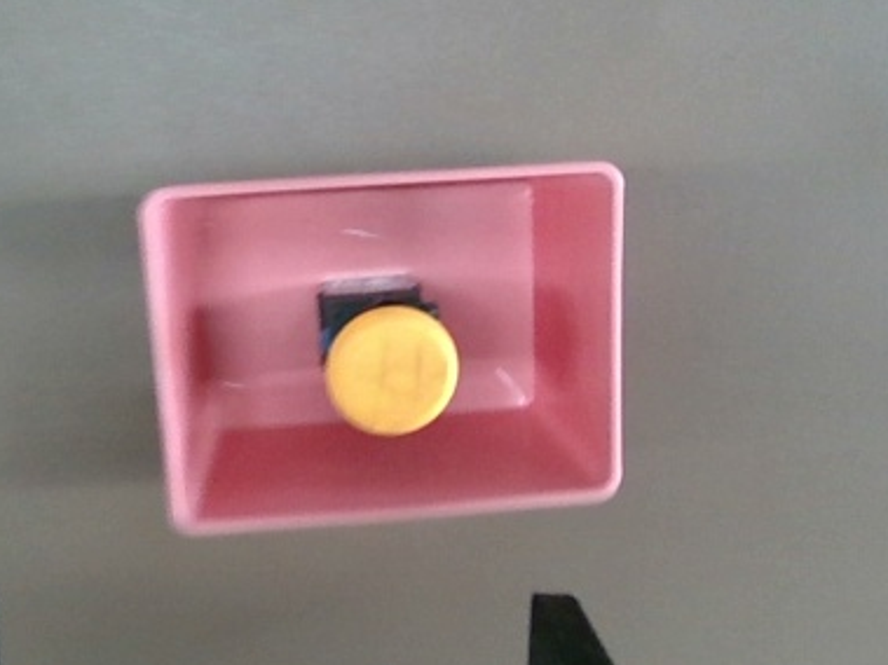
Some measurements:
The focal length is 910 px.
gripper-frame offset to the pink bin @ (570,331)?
Go 9.5 centimetres right, 2.7 centimetres up and 15.5 centimetres forward.

